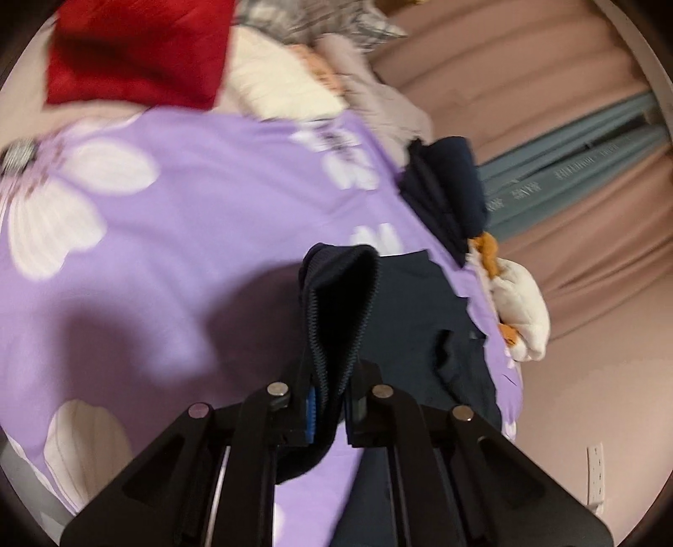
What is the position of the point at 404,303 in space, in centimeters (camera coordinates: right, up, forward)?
(10.9, -4.4, 40.2)

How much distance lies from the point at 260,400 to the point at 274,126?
368mm

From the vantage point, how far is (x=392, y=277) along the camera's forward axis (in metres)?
0.424

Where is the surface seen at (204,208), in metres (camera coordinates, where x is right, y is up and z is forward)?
(-0.125, 0.064, 0.218)

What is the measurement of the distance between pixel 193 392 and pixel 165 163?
20.7 cm

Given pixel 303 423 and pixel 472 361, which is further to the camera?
pixel 472 361

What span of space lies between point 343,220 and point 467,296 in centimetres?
54.3

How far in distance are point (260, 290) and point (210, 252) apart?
0.059 metres

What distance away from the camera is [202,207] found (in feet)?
0.714

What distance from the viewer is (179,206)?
197mm

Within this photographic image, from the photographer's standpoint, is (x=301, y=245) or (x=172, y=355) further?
(x=301, y=245)

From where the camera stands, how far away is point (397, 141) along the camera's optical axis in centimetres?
68.7

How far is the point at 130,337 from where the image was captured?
0.134 m

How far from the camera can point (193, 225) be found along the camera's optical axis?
0.204m

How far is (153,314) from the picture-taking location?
0.153 meters

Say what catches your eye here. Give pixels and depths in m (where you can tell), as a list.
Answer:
- sheet (168, 210): 0.187 m
- ribbed cuff (336, 294)

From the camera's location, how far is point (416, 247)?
0.581 meters

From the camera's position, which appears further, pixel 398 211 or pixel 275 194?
pixel 398 211
